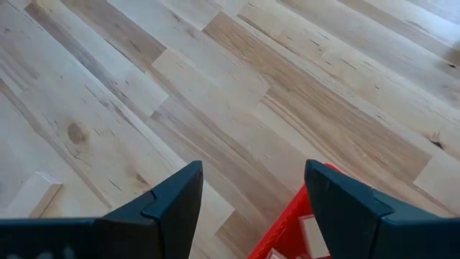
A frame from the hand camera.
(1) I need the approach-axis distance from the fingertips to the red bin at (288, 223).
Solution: 5.9 centimeters.
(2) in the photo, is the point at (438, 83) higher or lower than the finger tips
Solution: Higher.
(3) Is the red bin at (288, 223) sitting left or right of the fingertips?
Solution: Right.
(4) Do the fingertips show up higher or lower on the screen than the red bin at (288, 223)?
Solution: Higher.
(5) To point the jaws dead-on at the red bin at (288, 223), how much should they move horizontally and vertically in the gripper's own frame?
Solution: 3.4 centimeters to the right; 8.5 centimeters down.
